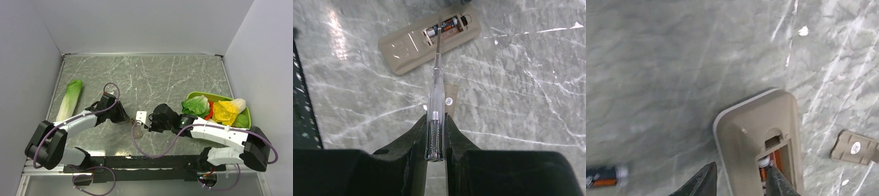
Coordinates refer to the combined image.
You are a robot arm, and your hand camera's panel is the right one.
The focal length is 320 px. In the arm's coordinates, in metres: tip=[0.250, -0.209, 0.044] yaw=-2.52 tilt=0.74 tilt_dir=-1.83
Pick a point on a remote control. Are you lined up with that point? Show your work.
Remote control: pixel (753, 181)
Spot straight below the gripper: (712, 148)
Gap right in the image ≈ 0.019 m
Gap up in the image ≈ -0.021 m
Image right, in the arm's axes = (cos(yaw), sin(yaw)) = (cos(-2.52), sin(-2.52)) = (-0.813, -0.582)
Image up, in the arm's axes = (-sin(yaw), cos(yaw)) = (0.582, -0.813)
Move = gap right * image right + gap up * image up = 0.019 * (-0.813, -0.582) + (-0.021) * (0.582, -0.813) = (-0.028, 0.006) m
New position = tip + move = (0.250, -0.209) + (-0.028, 0.006) = (0.222, -0.203) m
Length of the move = sqrt((-0.028)^2 + 0.006^2) = 0.029 m
Lined up (within 0.02 m)? 0.029 >= 0.02, so no
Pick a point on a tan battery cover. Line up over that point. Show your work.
Tan battery cover: pixel (856, 148)
Spot straight below the gripper: (712, 148)
Gap right in the image ≈ 0.130 m
Gap up in the image ≈ -0.038 m
Image right, in the arm's axes = (cos(yaw), sin(yaw)) = (cos(-2.52), sin(-2.52)) = (-0.813, -0.582)
Image up, in the arm's axes = (-sin(yaw), cos(yaw)) = (0.582, -0.813)
Move = gap right * image right + gap up * image up = 0.130 * (-0.813, -0.582) + (-0.038) * (0.582, -0.813) = (-0.128, -0.045) m
New position = tip + move = (0.250, -0.209) + (-0.128, -0.045) = (0.122, -0.254) m
Length of the move = sqrt((-0.128)^2 + (-0.045)^2) = 0.136 m
Lined up before moving (within 0.02 m)? 0.136 >= 0.02, so no
